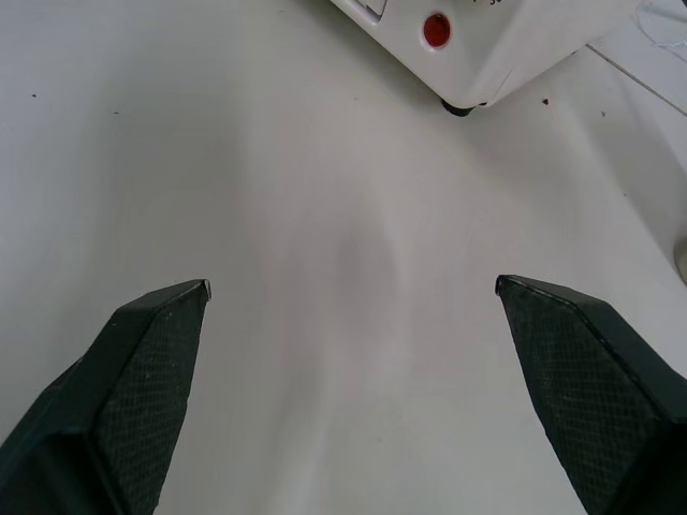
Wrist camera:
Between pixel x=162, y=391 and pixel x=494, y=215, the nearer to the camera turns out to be pixel x=162, y=391.
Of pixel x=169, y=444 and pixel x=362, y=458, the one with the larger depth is pixel x=362, y=458.
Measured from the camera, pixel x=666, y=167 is 0.29 meters away.
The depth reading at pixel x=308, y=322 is 0.17 meters.
